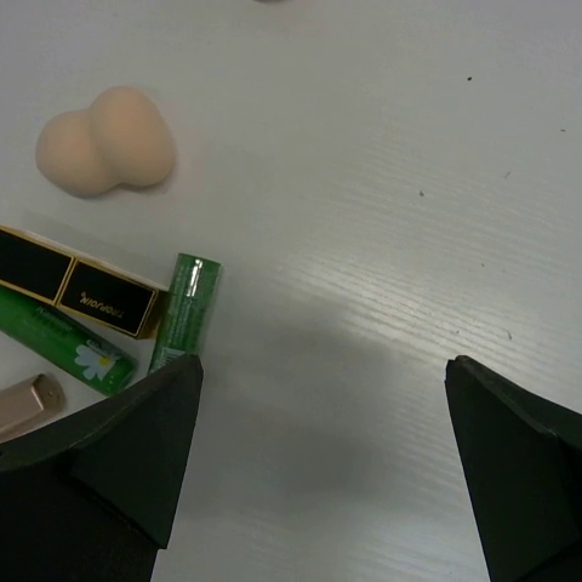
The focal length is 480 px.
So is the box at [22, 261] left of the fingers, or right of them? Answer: Left
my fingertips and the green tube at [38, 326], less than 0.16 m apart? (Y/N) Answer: Y
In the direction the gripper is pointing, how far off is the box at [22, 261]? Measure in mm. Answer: 58 mm
